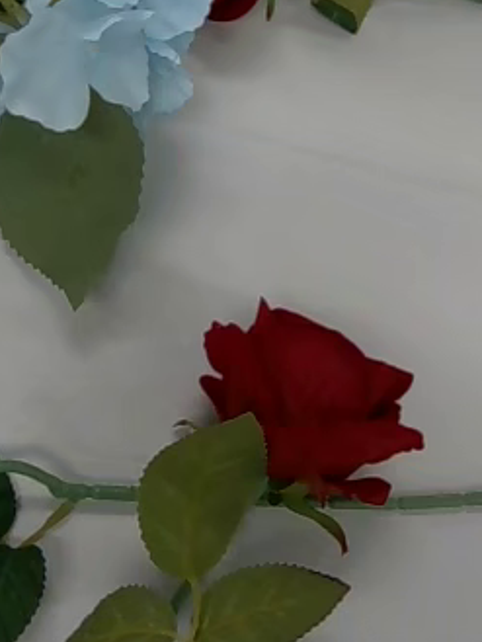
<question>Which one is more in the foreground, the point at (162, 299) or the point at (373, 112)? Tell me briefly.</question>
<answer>Closer: the point at (162, 299)</answer>
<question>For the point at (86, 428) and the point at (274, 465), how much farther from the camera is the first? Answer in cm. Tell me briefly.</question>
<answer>About 5.4 centimetres.</answer>
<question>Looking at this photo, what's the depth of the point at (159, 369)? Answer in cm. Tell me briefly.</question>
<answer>32.9 centimetres.</answer>
